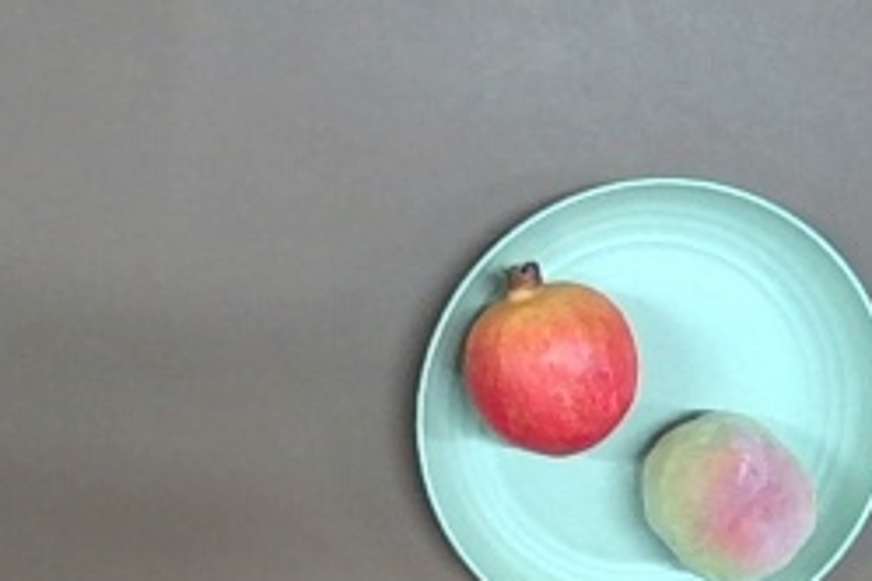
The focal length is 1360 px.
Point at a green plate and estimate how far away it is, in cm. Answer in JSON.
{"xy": [754, 323], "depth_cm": 64.5}
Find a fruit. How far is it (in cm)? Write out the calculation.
Pixel: (551, 341)
Edges: (482, 318), (624, 413)
Size in the image = √((624 − 482)² + (413 − 318)²) = 171 px
Actual size ≈ 7.4 cm
Depth = focal length × actual size / size in the image = 1360 × 7.4 / 171 = 58.9 cm
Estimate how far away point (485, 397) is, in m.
0.596
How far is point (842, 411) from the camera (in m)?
0.647
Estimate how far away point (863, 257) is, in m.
0.642
